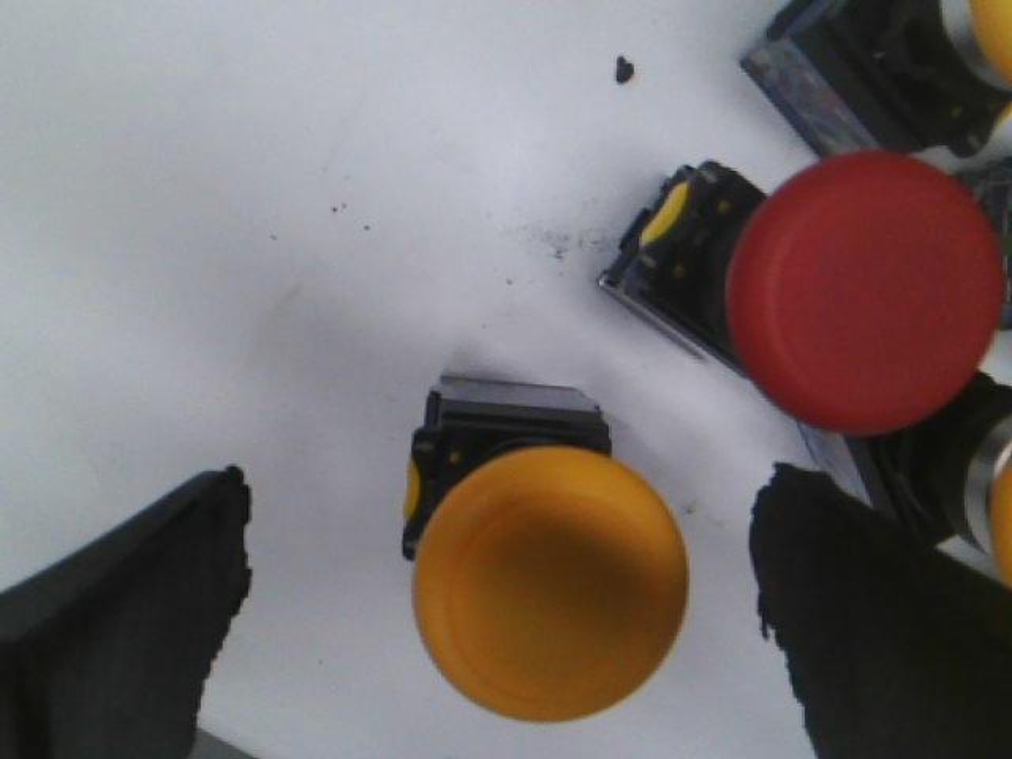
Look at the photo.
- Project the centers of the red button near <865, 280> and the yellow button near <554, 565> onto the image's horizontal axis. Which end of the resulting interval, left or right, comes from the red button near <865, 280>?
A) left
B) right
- B
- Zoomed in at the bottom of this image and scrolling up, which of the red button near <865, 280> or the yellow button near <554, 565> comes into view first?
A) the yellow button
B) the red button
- A
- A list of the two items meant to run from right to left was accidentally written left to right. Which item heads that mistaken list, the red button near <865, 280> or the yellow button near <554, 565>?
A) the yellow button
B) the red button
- A
